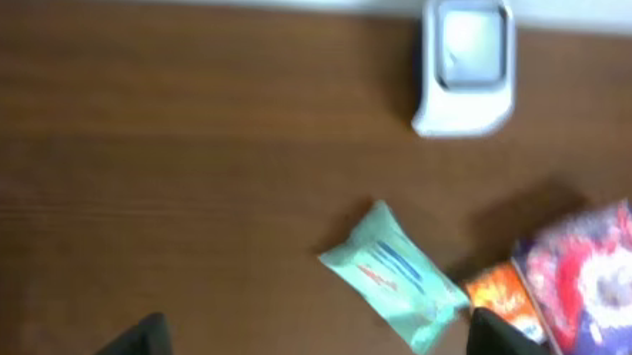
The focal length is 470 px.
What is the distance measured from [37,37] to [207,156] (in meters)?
0.209

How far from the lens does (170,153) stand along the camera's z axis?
1.492ft

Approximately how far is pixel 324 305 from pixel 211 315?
4.13 inches

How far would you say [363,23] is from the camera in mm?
513

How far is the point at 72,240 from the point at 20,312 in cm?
7.3

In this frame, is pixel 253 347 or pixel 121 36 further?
pixel 121 36

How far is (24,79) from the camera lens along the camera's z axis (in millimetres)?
452

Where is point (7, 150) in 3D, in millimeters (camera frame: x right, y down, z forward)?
(-290, -26, 436)

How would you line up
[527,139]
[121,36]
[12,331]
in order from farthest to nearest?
1. [527,139]
2. [121,36]
3. [12,331]

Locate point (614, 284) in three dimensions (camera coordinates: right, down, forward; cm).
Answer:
(27.5, 9.9, 42.0)

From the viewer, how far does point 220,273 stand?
43.7cm

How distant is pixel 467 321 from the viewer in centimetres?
45.6

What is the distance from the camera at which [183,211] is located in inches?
17.50

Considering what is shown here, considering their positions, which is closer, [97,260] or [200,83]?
[97,260]

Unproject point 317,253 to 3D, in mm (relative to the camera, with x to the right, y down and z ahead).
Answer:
(2, 73, 453)

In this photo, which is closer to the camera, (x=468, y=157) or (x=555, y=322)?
(x=555, y=322)

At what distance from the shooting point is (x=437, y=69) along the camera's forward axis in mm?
435

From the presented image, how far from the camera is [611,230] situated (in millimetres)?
436

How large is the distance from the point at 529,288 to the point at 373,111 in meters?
0.232

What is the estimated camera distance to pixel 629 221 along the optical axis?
44.1 cm

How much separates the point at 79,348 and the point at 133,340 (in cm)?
39.1

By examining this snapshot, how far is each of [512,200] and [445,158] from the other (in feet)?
0.277

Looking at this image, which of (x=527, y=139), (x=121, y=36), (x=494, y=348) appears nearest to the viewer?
(x=494, y=348)
